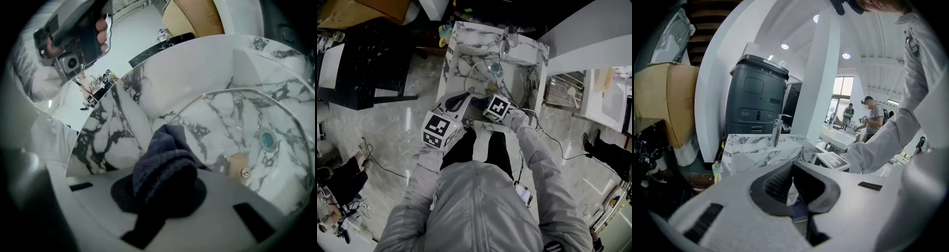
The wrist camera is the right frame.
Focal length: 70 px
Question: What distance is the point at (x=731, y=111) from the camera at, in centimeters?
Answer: 50.8 centimeters or so.

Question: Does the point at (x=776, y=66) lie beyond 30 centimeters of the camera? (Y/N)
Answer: Y

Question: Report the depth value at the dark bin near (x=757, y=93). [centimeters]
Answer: Maybe 56.3 centimeters.

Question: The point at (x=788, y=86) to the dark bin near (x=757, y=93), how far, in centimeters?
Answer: About 64.4 centimeters apart.

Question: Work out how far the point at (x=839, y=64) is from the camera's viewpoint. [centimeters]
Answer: Looks like 378.9 centimeters.

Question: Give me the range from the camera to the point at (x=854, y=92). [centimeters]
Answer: Roughly 384.9 centimeters from the viewpoint.

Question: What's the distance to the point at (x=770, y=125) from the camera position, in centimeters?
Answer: The camera is 74.4 centimeters from the point at (x=770, y=125).

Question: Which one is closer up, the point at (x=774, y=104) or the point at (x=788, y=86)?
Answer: The point at (x=774, y=104) is in front.

